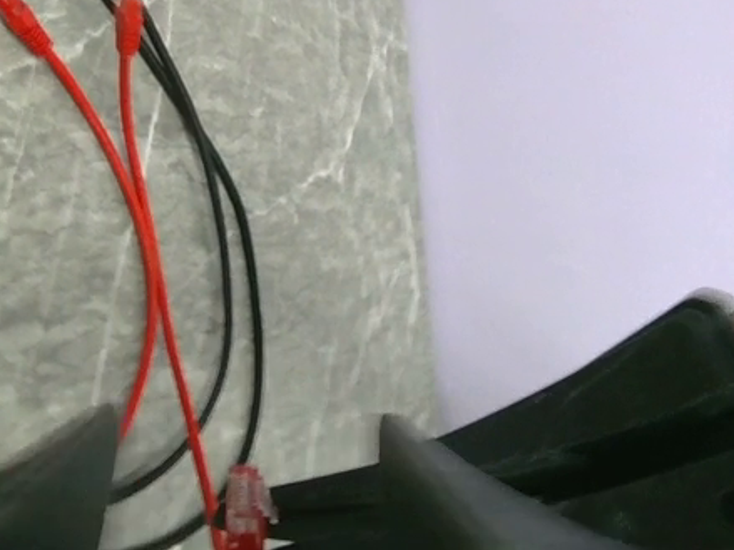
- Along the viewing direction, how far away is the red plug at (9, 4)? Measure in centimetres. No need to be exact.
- Approx. 31 centimetres
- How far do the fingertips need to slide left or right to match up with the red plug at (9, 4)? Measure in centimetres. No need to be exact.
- 12 centimetres to the left
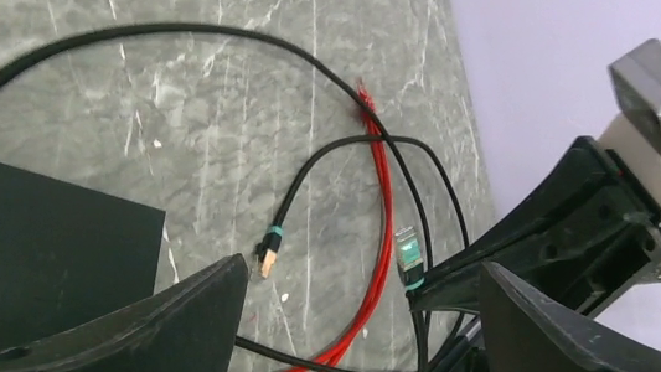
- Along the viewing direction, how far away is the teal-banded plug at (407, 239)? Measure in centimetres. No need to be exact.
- Approx. 24 centimetres
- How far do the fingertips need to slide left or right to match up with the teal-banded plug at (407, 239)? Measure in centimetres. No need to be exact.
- 2 centimetres to the right
